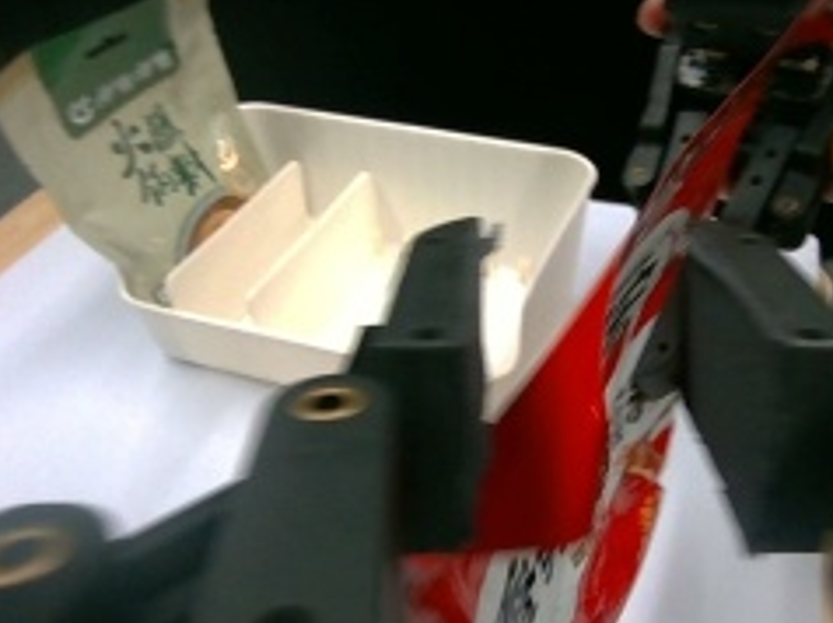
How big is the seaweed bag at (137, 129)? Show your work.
Real size: about 11.7 cm
Endpoints: (91, 27), (190, 247)
Size in the image = sqrt((190 - 91)^2 + (247 - 27)^2) = 241 px
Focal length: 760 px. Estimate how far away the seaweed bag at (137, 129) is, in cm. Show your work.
Depth = focal length * real size / size in the image = 760 * 11.7 / 241 = 36.9 cm
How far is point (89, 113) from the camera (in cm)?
36.1
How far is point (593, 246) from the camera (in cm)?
50.3
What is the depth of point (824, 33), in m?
0.220
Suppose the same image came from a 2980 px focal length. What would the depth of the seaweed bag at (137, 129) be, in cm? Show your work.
Depth = focal length * real size / size in the image = 2980 * 11.7 / 241 = 144.7 cm
